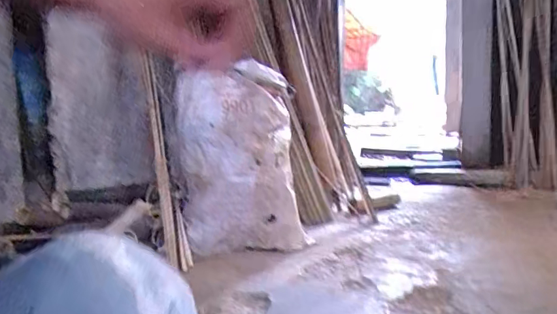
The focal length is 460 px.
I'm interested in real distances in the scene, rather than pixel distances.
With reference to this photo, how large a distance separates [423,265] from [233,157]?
2.529ft

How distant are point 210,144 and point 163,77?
37.7 centimetres

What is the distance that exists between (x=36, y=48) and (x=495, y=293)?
2.16 metres

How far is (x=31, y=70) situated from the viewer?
220.4 centimetres

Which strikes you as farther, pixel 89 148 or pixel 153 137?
pixel 89 148

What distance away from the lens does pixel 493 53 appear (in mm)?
2516

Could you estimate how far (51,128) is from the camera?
2.27 m

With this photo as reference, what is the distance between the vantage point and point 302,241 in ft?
6.06

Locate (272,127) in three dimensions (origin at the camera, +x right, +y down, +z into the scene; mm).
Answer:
(-22, -114, 1827)

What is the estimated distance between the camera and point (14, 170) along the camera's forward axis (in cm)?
185.6

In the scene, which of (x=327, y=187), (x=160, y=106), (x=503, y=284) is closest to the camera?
(x=503, y=284)

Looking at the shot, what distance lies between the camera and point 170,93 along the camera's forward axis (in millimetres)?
1911

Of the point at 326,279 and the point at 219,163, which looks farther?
the point at 219,163

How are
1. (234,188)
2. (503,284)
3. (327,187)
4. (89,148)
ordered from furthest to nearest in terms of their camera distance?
(327,187)
(89,148)
(234,188)
(503,284)

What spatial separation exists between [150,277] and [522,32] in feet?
7.82

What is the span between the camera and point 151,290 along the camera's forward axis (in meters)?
0.24

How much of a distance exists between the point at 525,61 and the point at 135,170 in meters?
2.12

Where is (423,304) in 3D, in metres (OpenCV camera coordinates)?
(0.390, 0.395, 1.246)

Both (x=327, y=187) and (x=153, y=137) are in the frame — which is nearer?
(x=153, y=137)

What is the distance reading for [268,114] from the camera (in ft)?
6.27

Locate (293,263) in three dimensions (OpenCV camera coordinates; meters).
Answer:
(0.054, 0.373, 1.621)

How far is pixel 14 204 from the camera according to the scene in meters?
1.81

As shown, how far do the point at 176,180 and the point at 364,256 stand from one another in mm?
792
